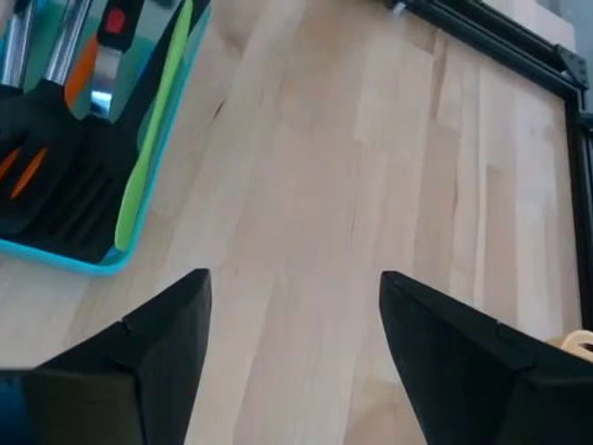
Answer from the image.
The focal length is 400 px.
The black turners seen at <42, 186> is how far from the camera?
[a] 33.9 inches
[b] 10.6 inches
[c] 19.0 inches
=> [b] 10.6 inches
The teal tray seen at <16, 235> is how far from the camera?
[a] 5.8 inches
[b] 10.3 inches
=> [b] 10.3 inches
The point at <222, 220> is how far from the camera?
[a] 3.5 inches
[b] 7.0 inches
[c] 13.9 inches
=> [c] 13.9 inches
The point at <145, 90> is how far from the camera?
[a] 58.1 inches
[b] 12.4 inches
[c] 5.8 inches
[d] 26.9 inches
=> [b] 12.4 inches
The point at <457, 360> is how far from the camera?
[a] 1.4 inches
[b] 2.9 inches
=> [b] 2.9 inches
